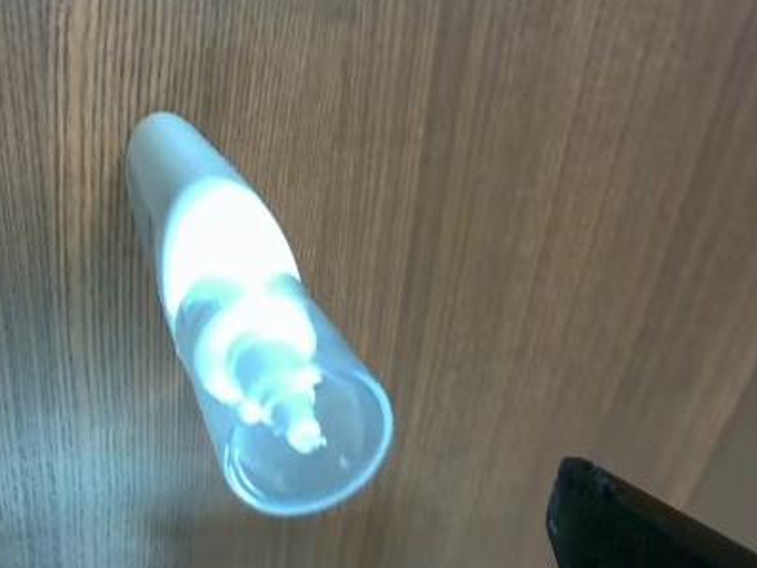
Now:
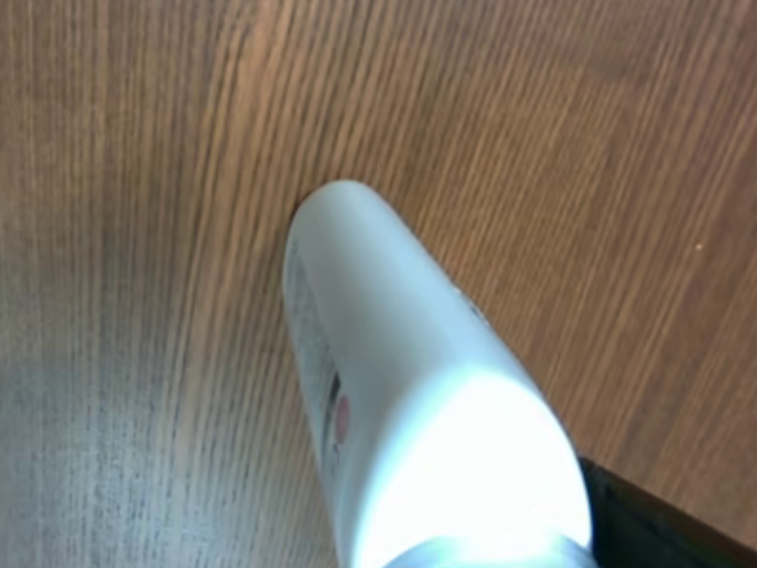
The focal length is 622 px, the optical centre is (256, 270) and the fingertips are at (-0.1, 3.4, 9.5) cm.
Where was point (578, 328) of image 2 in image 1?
[352, 205]
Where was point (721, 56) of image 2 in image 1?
out of view
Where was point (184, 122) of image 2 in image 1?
[33, 84]
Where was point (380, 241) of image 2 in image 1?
[169, 135]
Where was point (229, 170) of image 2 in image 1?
[74, 117]
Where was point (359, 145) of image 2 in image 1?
[167, 87]
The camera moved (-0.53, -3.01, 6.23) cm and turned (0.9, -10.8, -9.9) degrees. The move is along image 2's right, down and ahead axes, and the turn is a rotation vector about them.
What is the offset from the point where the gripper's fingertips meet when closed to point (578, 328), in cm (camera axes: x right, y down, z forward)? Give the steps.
In image 1: (352, 205)
Lens distortion: small
Corrected for the turn = (352, 205) rotated by (-0.9, 10.8, 9.9) degrees = (486, 241)
Shift in x = 486 - 578 = -92 px
Pixels from centre = 486 - 256 = 230 px
Depth = (focal length * move right - pixels from centre * move ahead) / shift = (622 * (-0.53) - 230 * 6.23) / (-92) = (-329.66 - 1432.9) / (-92) = -1762.56 / (-92) = 19.2 cm
Right of the camera = (x - centre x) * depth / focal length = (578 - 256) * 19.2 / 622 = 9.9 cm
Down from the camera = (y - centre y) * depth / focal length = (328 - 270) * 19.2 / 622 = 1.8 cm
Offset = (right, down, depth) - fingertips = (9.9, 1.8, 19.2) - (-0.1, 3.4, 9.5) = (10.0, -1.6, 9.7) cm
Would the fingertips close on that exact spot? no
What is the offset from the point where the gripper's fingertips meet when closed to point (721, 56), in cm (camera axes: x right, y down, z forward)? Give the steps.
In image 1: out of view, so can't triangulate
Estimated depth ≈ 15.6 cm
Right of the camera ≈ 11.9 cm
Down from the camera ≈ -5.5 cm
Offset = (right, down, depth) - fingertips = (11.9, -5.5, 15.6) - (-0.1, 3.4, 9.5) = (12.0, -8.9, 6.1) cm
Would the fingertips close on that exact spot? no
